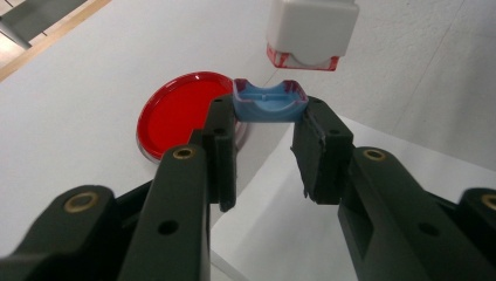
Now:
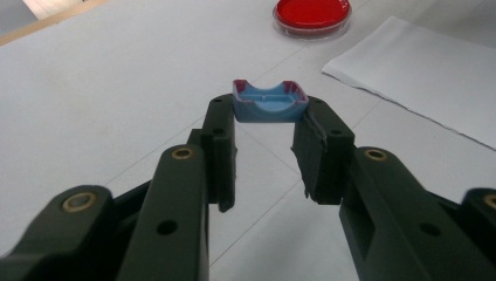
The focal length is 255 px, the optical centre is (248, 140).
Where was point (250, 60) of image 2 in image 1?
hidden
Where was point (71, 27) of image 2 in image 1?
out of view
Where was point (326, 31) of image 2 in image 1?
hidden
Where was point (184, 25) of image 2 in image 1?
[33, 155]
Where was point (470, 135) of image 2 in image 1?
out of view
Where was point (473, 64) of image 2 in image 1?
hidden
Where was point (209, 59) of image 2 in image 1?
hidden
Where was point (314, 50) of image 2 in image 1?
hidden
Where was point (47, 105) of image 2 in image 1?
out of view
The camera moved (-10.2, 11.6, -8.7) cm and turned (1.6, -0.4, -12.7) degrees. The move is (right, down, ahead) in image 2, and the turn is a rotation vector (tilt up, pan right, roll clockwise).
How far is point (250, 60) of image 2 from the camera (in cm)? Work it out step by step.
In image 1: hidden, so can't triangulate
Depth ≈ 24.4 cm
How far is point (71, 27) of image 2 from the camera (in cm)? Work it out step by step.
In image 1: out of view, so can't triangulate
Depth ≈ 32.9 cm
